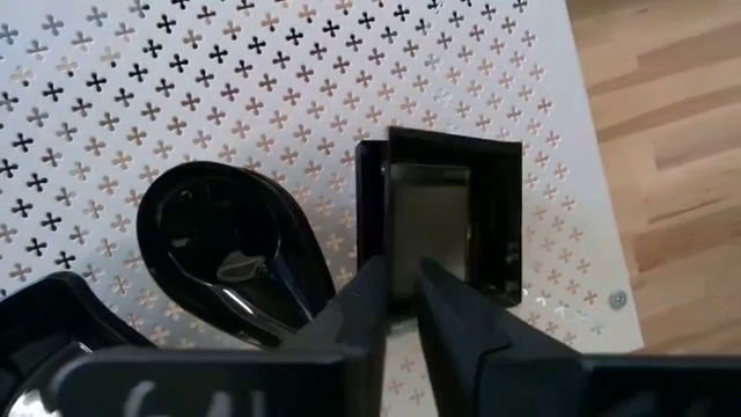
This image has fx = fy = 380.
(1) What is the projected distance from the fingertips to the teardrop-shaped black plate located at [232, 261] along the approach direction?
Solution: ~21 mm.
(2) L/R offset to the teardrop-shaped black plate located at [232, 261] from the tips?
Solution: Left by 60 mm.
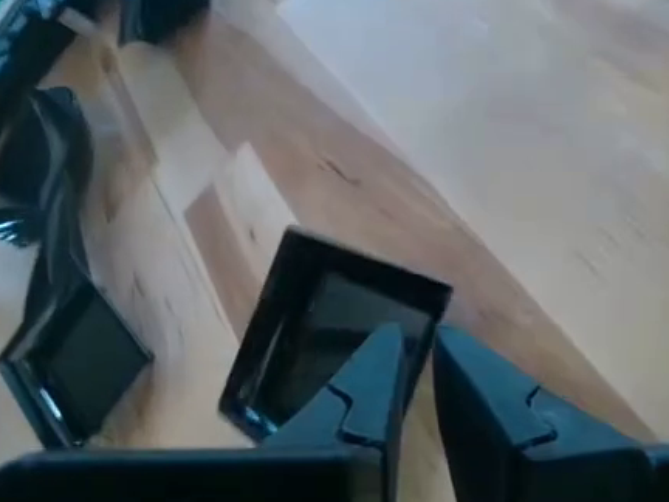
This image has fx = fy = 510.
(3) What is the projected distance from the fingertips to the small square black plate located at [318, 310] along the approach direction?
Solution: ~40 mm.
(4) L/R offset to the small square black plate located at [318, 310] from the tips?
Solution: Left by 27 mm.
